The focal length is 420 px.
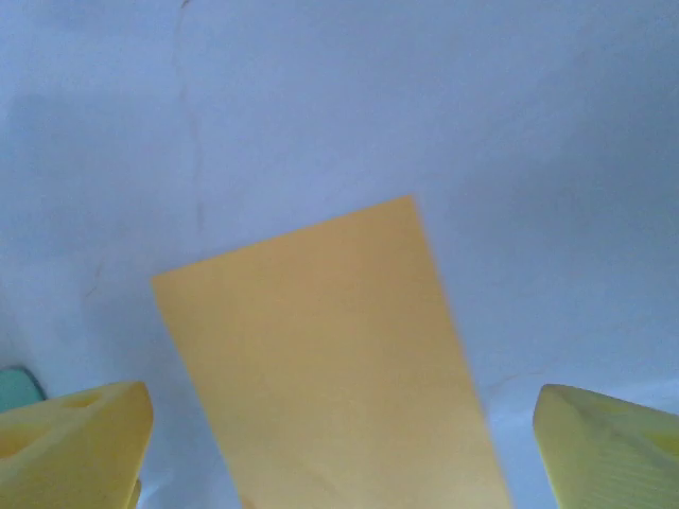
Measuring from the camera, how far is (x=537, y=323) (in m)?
0.14

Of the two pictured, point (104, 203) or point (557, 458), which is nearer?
point (557, 458)

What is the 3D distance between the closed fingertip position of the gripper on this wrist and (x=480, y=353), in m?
0.08

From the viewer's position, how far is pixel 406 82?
5.64 inches

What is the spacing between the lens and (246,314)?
0.23 m

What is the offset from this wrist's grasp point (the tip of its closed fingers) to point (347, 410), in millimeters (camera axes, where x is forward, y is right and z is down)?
(112, 4, 44)

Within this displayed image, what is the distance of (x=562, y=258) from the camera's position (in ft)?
0.43

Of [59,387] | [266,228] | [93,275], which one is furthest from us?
[59,387]

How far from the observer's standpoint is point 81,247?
1.015 ft

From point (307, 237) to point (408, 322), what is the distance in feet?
0.19

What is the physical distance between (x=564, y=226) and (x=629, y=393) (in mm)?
59

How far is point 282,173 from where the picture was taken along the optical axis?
0.18m

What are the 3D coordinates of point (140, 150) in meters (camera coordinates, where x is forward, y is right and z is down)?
(0.235, -0.112, -0.059)

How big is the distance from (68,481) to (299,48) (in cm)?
15.3

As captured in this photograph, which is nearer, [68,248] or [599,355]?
[599,355]

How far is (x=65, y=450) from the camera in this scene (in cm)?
6.7

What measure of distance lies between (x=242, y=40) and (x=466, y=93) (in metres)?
0.10

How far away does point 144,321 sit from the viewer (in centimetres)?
29.0

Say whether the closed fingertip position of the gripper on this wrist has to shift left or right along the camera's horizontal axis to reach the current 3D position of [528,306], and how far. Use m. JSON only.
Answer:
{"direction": "right", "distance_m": 0.065}

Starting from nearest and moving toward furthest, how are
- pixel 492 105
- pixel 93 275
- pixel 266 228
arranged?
pixel 492 105
pixel 266 228
pixel 93 275

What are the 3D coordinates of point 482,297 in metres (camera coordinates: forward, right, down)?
(0.151, 0.053, 0.016)

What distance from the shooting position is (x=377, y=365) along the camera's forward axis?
0.19 meters

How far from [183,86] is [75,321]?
0.26 metres

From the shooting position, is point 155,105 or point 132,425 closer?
point 132,425

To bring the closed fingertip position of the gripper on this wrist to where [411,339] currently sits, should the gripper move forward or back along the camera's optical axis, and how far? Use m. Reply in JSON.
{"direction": "forward", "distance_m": 0.079}

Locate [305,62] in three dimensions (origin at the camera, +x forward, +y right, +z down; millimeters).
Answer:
(162, -13, -75)

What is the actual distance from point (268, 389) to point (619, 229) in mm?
186
